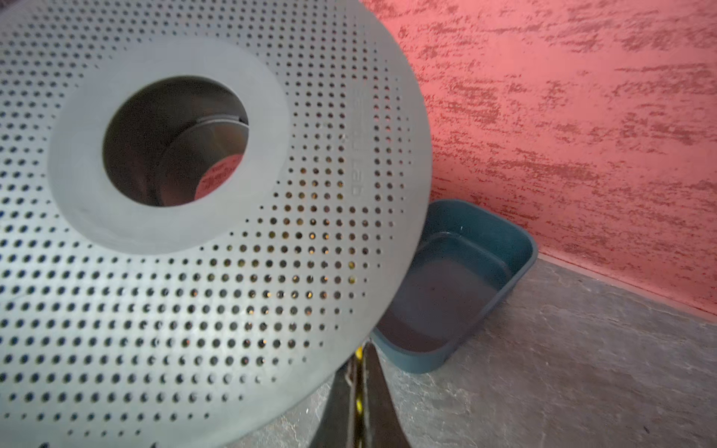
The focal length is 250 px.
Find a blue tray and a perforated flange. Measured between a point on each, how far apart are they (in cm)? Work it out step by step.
Blue tray: at (515, 248), depth ≈ 35.0 cm
Perforated flange: at (194, 291), depth ≈ 8.4 cm
Difference across the image ≈ 27.9 cm
Depth difference = 35.0 − 8.4 = 26.6 cm
Total distance = √(difference across the image² + depth difference²) = √(27.9² + 26.6²) = 38.5 cm
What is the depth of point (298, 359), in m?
0.079
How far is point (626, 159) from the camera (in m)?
0.288
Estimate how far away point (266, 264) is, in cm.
8.6
